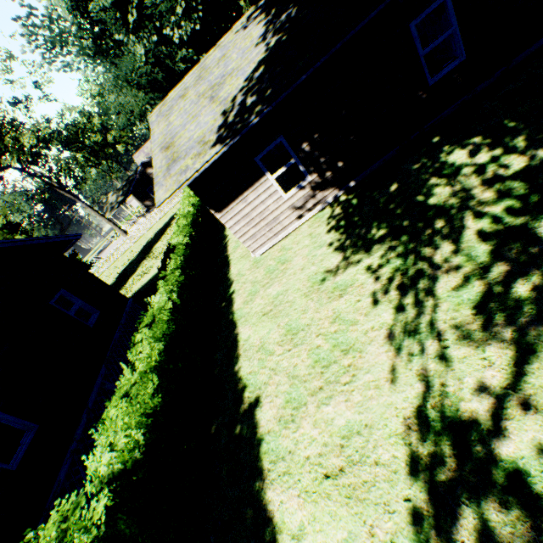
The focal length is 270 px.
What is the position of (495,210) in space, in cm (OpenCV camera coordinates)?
(406, -110, 491)

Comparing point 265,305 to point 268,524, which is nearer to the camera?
point 268,524

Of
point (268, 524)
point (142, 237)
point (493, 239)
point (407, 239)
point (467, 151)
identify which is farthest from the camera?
point (142, 237)

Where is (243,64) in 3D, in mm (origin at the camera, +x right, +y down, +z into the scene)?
(-820, -6141, 8070)

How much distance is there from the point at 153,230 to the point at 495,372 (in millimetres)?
35580

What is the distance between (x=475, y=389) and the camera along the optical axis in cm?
341

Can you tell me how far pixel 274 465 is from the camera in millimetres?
4402

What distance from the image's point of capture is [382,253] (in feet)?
19.7

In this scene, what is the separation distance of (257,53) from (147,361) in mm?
8750

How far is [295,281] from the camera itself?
740 centimetres

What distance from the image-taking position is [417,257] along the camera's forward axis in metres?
5.32

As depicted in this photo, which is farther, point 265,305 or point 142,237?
point 142,237

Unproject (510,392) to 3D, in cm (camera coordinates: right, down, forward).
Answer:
(281, 142, 319)

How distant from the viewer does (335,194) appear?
8812 millimetres

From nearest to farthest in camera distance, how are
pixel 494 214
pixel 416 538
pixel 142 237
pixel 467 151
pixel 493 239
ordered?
1. pixel 416 538
2. pixel 493 239
3. pixel 494 214
4. pixel 467 151
5. pixel 142 237

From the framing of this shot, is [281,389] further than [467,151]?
No

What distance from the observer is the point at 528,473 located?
107 inches

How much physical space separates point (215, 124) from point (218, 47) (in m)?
5.40

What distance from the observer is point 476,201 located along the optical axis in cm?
532

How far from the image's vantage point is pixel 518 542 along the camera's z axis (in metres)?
2.48

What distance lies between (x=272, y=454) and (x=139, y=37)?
71.4 ft

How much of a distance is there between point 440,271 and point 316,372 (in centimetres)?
289

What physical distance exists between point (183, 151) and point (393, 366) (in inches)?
295
